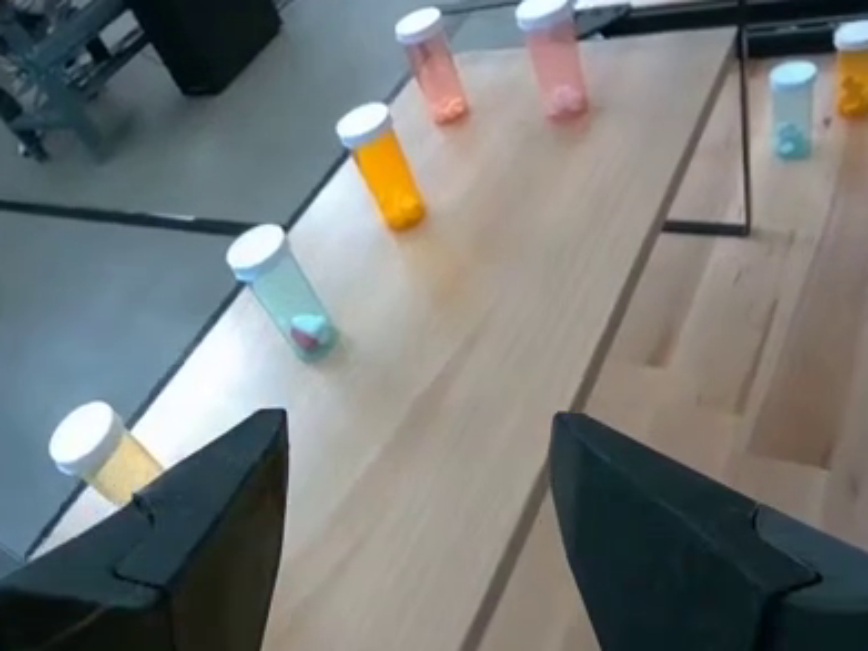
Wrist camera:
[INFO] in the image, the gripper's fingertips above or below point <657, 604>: Above
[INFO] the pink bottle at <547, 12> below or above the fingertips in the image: Above
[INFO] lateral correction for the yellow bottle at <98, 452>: Left
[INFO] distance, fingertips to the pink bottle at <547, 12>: 0.31 m
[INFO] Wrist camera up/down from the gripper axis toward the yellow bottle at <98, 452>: Down
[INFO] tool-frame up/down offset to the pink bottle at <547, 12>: 0.08 m up
